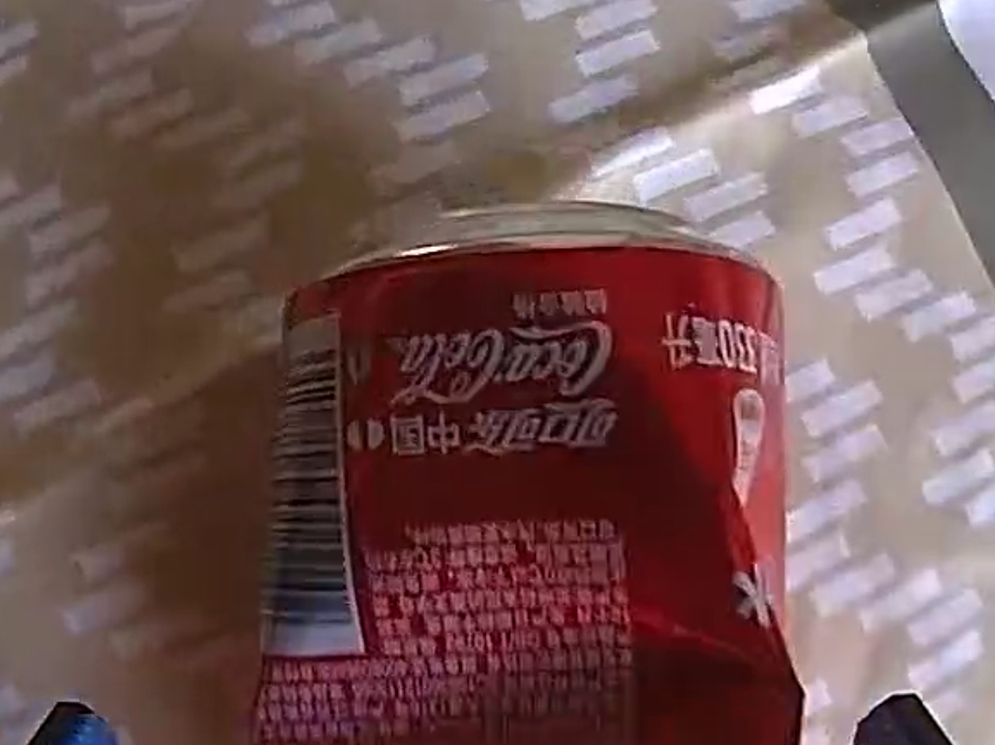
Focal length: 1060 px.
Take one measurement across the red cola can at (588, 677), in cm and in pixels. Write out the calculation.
Physical size ≈ 5.9 cm
Opposite edges: (261, 677), (795, 677)
Size in pixels = 795 - 261 = 534 px
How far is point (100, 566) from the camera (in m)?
0.152
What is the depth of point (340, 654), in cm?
11.4
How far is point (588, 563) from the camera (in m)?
0.108
